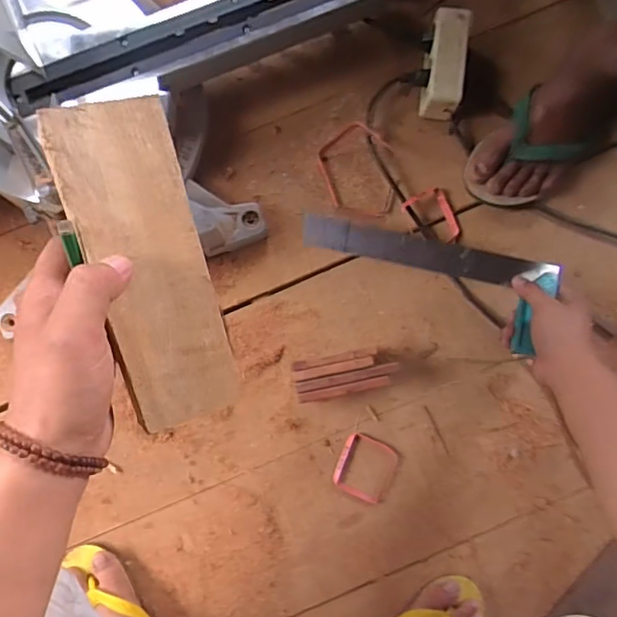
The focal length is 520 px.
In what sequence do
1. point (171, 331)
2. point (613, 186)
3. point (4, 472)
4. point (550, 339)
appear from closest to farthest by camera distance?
point (4, 472)
point (171, 331)
point (550, 339)
point (613, 186)

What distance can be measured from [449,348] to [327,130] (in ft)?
1.04

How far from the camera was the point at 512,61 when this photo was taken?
0.76 metres

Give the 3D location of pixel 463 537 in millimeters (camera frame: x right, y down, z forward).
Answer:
(202, 301, 646)

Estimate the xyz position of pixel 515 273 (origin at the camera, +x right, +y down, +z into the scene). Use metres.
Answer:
(0.237, -0.034, 0.623)

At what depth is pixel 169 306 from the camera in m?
0.29

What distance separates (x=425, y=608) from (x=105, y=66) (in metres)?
0.73

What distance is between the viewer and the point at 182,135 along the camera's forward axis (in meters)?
0.66

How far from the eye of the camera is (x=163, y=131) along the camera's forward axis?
0.946ft

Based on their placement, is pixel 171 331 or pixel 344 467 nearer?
pixel 171 331

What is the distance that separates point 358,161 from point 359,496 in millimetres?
422

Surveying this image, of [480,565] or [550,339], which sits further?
[480,565]

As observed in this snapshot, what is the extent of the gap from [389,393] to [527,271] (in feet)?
0.70

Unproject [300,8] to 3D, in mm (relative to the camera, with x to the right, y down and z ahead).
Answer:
(-11, -325, 642)

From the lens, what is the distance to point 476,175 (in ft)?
2.21

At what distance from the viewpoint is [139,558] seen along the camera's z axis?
0.61 meters

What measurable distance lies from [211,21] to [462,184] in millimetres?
346

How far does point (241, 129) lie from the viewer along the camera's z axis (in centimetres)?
68.9

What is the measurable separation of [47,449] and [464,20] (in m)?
0.64

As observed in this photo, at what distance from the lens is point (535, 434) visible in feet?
2.15

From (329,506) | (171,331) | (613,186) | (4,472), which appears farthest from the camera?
(613,186)

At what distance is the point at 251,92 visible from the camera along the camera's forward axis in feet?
2.27

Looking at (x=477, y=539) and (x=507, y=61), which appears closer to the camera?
(x=477, y=539)
